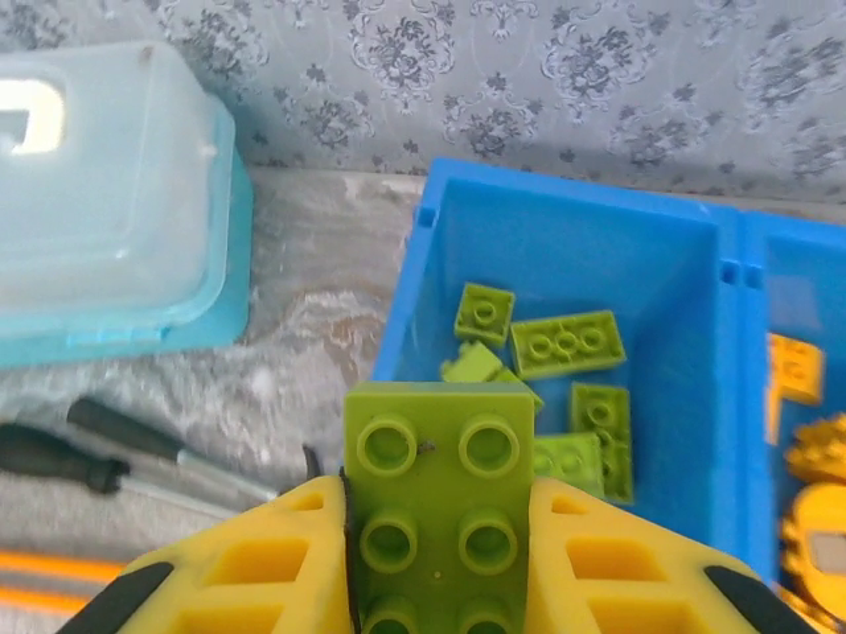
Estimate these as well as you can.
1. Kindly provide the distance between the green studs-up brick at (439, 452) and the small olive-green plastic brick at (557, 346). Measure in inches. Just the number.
9.5
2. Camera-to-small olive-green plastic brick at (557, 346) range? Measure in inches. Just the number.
12.3
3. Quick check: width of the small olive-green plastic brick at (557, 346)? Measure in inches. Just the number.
1.4
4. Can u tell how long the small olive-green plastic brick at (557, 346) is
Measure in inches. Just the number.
2.6
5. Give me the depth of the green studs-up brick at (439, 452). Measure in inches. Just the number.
3.3
